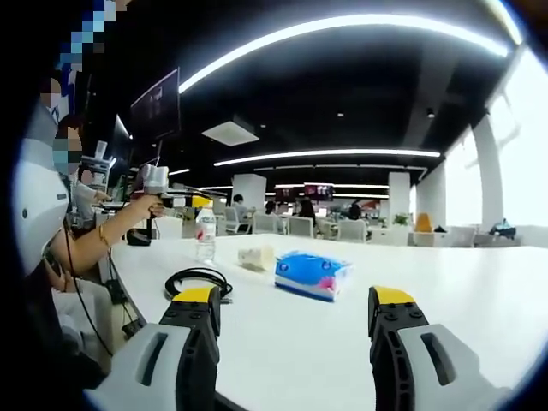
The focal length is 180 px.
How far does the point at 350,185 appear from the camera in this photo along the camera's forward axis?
5375 millimetres

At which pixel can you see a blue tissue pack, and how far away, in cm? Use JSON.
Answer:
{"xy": [310, 274], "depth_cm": 33.7}

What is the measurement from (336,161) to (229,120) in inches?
130.80

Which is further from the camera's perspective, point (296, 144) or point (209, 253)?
point (296, 144)

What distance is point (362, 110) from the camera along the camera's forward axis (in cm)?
301.4

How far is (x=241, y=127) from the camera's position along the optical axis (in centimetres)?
368.3

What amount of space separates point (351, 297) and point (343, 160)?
5383 millimetres

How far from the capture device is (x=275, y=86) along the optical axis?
259.3 cm

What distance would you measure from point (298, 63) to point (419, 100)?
2242 millimetres

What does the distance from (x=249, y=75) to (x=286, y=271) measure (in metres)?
3.074

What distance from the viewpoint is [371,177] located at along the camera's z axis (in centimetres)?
528.8

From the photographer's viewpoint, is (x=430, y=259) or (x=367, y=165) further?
(x=367, y=165)

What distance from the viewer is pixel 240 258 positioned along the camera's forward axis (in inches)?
19.09

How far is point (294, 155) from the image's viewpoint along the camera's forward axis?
4.920 m

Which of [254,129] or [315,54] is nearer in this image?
[315,54]

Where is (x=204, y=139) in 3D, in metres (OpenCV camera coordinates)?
(-2.424, -1.918, 4.434)

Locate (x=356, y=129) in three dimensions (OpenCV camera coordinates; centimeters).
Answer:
(152.5, -180.9, 371.4)

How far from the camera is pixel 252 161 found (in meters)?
5.425
